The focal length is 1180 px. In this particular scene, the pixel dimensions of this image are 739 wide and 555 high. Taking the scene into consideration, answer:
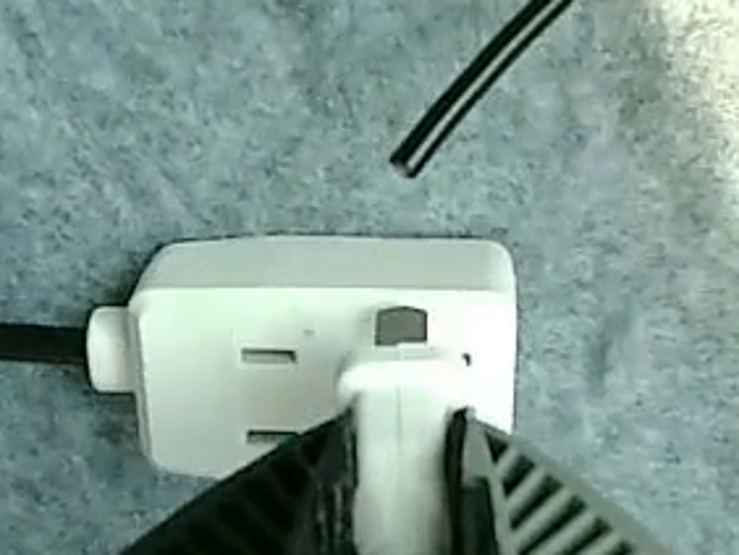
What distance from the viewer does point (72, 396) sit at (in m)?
0.174

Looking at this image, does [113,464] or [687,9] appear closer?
[687,9]

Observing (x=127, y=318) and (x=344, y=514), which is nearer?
(x=344, y=514)

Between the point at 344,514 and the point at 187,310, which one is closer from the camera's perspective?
the point at 344,514

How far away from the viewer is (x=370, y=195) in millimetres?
162

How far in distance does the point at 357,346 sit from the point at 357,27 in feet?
0.135

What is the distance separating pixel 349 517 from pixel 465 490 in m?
0.014

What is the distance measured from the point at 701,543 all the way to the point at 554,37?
0.085 m

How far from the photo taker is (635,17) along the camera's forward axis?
15.2 cm

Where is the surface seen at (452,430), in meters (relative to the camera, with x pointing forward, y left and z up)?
(0.134, -0.009, -0.017)

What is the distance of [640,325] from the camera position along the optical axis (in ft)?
0.557

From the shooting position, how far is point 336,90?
0.511 ft

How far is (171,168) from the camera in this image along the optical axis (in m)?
0.160

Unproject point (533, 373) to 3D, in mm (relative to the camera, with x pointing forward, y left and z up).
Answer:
(173, -24, -14)

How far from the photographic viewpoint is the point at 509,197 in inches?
6.38

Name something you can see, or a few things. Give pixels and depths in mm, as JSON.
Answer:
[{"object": "plug", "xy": [402, 553], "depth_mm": 126}, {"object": "outlet socket", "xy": [273, 346], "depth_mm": 148}]

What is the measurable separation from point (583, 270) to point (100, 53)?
71 millimetres

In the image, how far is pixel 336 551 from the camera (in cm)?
12.3
